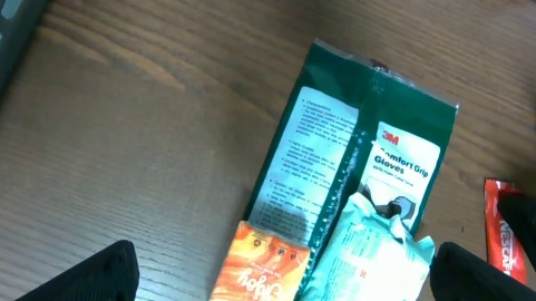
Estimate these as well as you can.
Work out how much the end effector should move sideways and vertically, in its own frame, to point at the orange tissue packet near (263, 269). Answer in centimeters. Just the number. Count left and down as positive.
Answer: (+1, +11)
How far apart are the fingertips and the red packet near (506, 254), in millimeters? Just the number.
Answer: 297
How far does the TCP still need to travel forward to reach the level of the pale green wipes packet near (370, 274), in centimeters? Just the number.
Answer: 11
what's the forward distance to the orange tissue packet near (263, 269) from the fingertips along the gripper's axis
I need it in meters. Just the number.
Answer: 0.10
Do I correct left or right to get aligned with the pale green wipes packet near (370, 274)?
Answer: right
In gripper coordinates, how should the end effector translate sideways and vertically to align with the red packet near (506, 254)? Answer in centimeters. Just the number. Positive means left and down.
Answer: (-19, +16)
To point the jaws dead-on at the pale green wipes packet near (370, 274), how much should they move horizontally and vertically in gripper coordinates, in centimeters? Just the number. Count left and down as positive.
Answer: (-6, +12)
